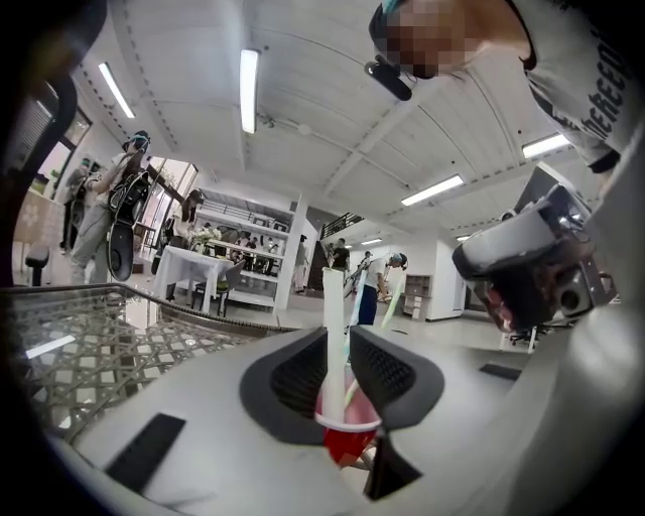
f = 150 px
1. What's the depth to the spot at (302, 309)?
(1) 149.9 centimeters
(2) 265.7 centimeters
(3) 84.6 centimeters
2
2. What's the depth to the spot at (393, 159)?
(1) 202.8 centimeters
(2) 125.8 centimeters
1
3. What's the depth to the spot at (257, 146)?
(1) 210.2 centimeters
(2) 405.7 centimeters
1
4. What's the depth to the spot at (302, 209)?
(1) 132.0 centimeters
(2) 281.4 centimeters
2
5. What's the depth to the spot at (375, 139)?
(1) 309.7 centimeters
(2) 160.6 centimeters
2
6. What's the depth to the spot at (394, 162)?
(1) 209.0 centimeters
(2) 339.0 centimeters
1
